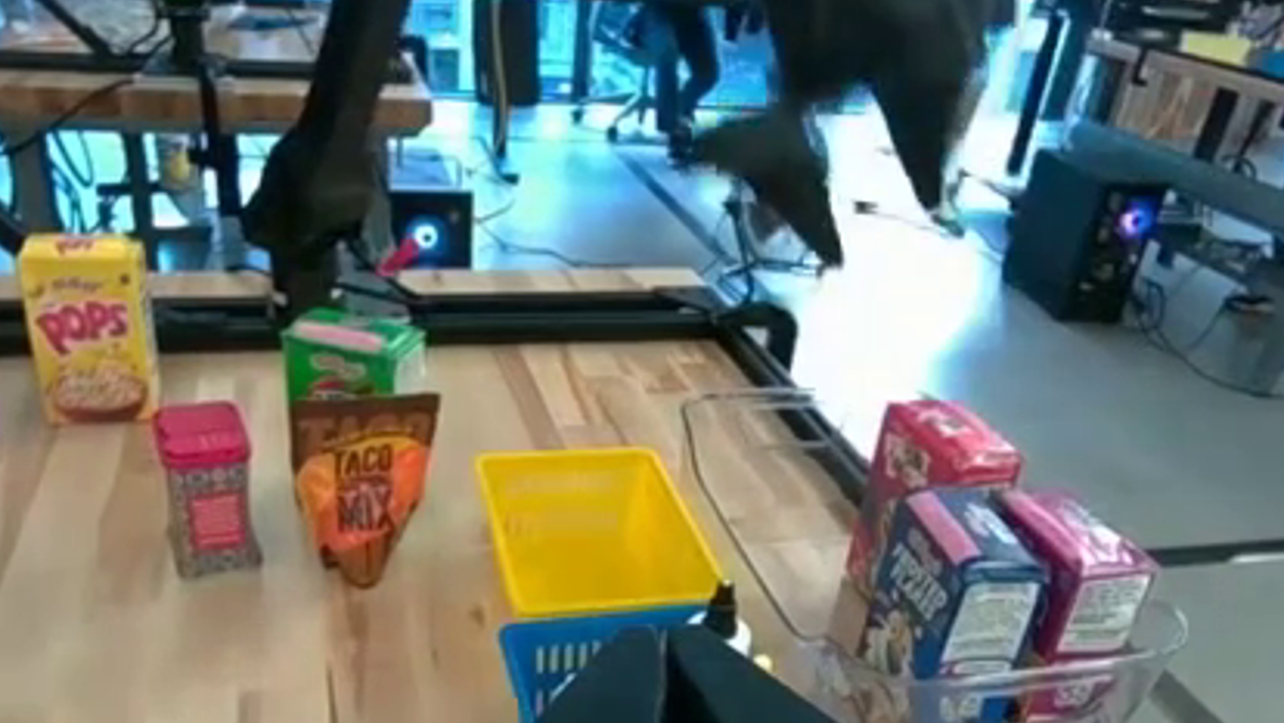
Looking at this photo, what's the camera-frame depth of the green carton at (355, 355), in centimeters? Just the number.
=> 57.5
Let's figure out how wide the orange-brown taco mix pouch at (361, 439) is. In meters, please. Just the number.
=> 0.068
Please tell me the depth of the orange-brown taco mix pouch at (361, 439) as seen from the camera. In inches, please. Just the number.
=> 21.5
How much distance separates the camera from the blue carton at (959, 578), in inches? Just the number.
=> 16.6
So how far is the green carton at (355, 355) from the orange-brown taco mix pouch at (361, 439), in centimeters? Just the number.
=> 5.8
